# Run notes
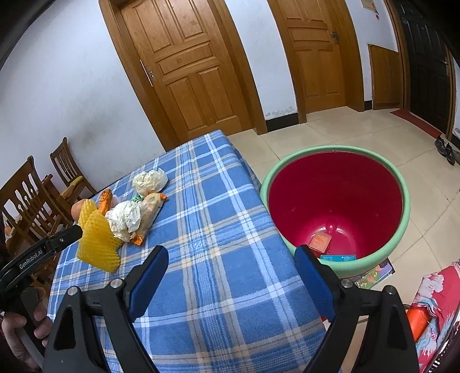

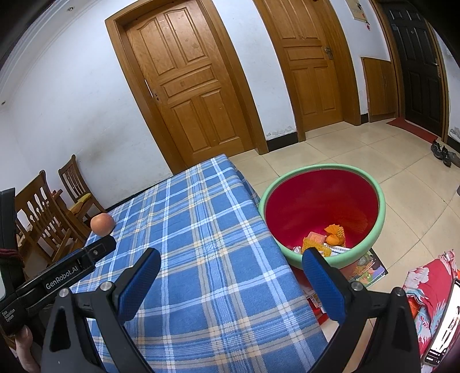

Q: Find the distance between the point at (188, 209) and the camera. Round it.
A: 15 inches or so.
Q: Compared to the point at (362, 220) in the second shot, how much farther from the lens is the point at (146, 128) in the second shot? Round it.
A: It's 43 inches deeper.
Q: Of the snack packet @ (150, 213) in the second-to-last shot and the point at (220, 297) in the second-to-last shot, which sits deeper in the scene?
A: The snack packet @ (150, 213) in the second-to-last shot.
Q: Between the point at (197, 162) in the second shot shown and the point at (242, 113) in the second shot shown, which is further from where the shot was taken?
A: Farther: the point at (197, 162) in the second shot shown
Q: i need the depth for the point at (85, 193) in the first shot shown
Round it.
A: That's 63 inches.
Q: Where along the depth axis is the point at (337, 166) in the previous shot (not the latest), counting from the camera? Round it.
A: I'd estimate 12 inches.
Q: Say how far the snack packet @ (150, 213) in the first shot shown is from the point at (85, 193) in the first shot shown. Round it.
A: Roughly 83 inches in a straight line.
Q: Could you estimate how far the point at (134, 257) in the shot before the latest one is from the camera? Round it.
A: Depth: 9 inches.
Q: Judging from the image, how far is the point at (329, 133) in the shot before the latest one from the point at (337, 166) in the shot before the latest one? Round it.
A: approx 52 inches
